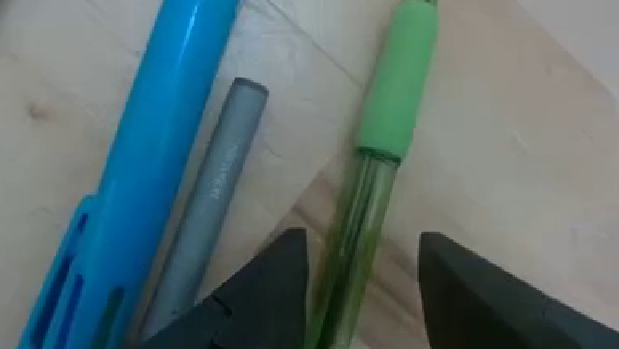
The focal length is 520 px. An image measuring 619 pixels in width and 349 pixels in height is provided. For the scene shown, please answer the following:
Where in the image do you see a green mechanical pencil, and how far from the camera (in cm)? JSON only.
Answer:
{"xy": [378, 136], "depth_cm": 10.1}

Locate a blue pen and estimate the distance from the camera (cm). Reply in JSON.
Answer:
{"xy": [165, 112], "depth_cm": 8.7}

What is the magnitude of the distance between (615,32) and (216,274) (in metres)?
0.108

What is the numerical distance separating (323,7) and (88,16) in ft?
0.146

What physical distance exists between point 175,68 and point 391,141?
1.66 inches

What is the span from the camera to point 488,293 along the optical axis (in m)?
0.076

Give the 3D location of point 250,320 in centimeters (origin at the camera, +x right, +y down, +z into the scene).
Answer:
(-0.8, 1.9, 6.8)

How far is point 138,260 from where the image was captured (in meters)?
0.086

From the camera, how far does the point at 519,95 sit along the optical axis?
0.378ft

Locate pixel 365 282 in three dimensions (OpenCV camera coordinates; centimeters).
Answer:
(1.1, 2.1, 10.3)

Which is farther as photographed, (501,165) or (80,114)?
(501,165)

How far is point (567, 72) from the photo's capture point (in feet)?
0.389

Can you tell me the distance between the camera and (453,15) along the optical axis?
112 millimetres

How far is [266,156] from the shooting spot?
0.101 m

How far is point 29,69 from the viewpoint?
0.091 meters

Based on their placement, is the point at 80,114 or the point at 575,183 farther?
the point at 575,183

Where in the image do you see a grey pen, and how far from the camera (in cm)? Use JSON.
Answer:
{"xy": [202, 200], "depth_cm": 9.3}

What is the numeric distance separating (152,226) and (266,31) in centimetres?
4.3

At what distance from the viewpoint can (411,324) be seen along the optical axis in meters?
0.107

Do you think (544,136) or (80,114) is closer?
(80,114)
